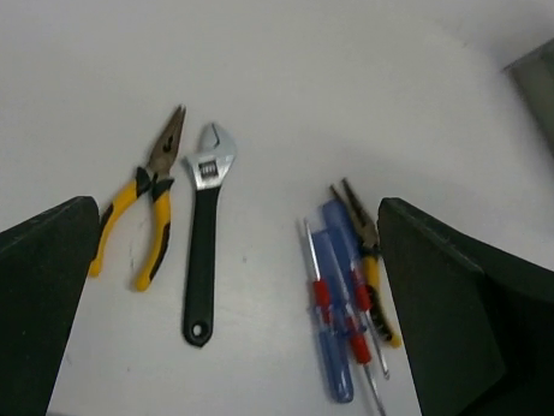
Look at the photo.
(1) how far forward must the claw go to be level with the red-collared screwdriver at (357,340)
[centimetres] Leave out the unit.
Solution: 5
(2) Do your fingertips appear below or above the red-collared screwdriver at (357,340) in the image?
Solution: above
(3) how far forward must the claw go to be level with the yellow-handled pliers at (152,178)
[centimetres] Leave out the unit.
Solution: 15
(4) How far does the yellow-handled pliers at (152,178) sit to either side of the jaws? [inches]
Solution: left by 3
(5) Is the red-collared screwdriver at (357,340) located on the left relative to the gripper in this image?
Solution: no
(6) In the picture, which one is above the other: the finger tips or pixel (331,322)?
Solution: the finger tips
